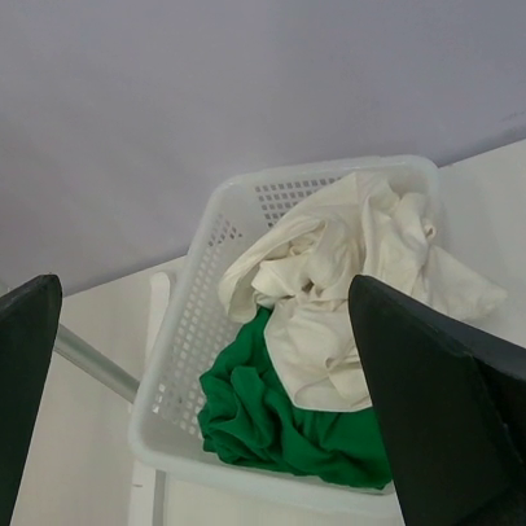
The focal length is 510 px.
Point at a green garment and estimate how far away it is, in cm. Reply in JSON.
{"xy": [251, 425], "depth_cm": 43.3}
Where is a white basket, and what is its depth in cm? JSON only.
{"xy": [166, 438], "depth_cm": 48.0}
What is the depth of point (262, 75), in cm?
54.4
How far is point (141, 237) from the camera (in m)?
0.718
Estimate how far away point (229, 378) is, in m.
0.486
